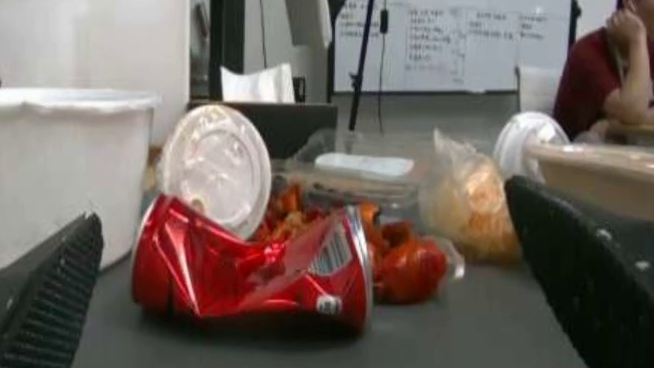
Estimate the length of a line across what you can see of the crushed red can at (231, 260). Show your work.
Physical span: about 12.8 cm
Edges: (133, 253), (370, 270)
Apparent span = sqrt((370 - 133)^2 + (270 - 253)^2) = 238 px
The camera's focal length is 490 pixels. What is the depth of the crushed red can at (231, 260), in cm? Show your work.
Distance from the camera = focal length * physical span / apparent span = 490 * 12.8 / 238 = 26.4 cm
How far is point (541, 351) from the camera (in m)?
0.26
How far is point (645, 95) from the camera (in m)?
1.61
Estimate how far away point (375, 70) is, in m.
2.72
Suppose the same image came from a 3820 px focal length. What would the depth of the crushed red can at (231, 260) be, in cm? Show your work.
Distance from the camera = focal length * physical span / apparent span = 3820 * 12.8 / 238 = 205.4 cm
